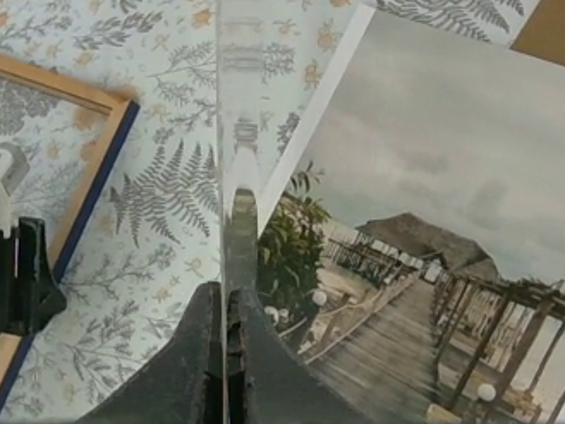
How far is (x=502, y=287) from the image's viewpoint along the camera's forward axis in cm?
51.6

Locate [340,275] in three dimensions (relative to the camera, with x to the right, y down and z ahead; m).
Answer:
(0.047, 0.052, 0.555)

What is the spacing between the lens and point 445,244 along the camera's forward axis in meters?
0.536

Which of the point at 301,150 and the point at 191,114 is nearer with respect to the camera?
the point at 301,150

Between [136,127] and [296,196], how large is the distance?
0.185 meters

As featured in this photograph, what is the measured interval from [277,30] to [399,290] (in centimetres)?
27.0

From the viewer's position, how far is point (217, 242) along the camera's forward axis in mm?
600

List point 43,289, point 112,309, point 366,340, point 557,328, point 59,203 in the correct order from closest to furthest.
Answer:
1. point 557,328
2. point 366,340
3. point 43,289
4. point 112,309
5. point 59,203

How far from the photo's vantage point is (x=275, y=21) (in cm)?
63.7

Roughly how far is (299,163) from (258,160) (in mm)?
40

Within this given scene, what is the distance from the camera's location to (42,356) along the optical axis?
2.064ft

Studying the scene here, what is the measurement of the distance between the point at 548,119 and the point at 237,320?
477 millimetres

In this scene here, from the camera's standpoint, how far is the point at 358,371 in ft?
1.746

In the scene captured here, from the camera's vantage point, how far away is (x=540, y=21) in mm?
557

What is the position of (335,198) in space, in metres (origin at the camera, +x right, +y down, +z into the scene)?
(0.044, -0.011, 0.574)

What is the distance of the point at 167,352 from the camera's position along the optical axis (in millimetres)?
102

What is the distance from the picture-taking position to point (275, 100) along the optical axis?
0.617 meters

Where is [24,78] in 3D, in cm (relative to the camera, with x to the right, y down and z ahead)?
(-27.9, -14.5, 71.0)

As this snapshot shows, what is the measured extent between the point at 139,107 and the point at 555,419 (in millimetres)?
454

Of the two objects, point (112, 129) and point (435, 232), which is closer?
point (435, 232)

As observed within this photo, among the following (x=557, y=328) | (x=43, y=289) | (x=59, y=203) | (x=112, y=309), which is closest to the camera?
(x=557, y=328)

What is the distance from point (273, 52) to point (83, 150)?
0.216m

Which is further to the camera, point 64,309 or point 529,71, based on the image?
point 64,309
